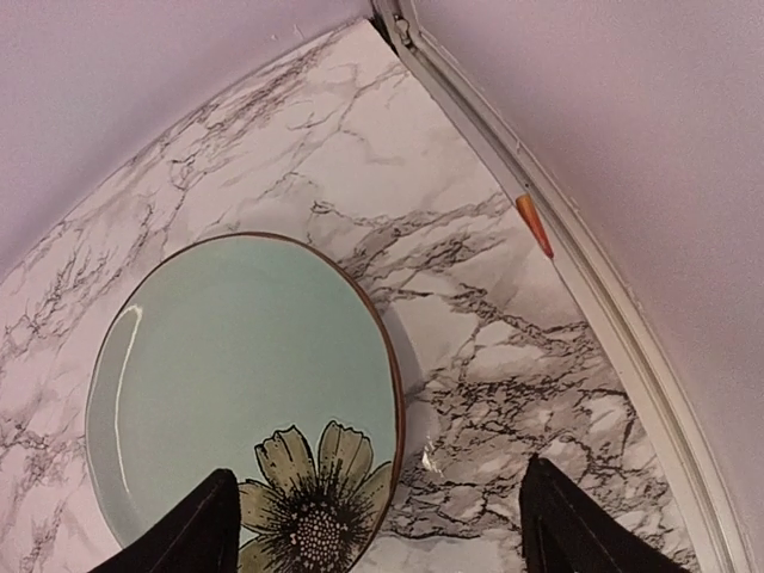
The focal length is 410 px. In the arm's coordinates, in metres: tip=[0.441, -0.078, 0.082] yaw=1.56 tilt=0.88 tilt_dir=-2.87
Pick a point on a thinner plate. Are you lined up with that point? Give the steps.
Thinner plate: at (247, 358)
Going straight down, the gripper lands at: (434, 468)
Gap right in the image ≈ -0.096 m
Gap up in the image ≈ 0.055 m
Image right, in the arm's axes = (cos(yaw), sin(yaw)) = (cos(1.56), sin(1.56)) = (0.011, 1.000)
Image up, in the arm's axes = (-sin(yaw), cos(yaw)) = (-1.000, 0.011)
Move = gap right × image right + gap up × image up = -0.096 × (0.011, 1.000) + 0.055 × (-1.000, 0.011) = (-0.056, -0.095) m
Goal = tip + move = (0.441, -0.078) + (-0.056, -0.095) = (0.385, -0.173) m
Length of the move = √((-0.056)² + (-0.095)²) = 0.110 m
Lined up (within 0.02 m)? 0.110 ≥ 0.02, so no
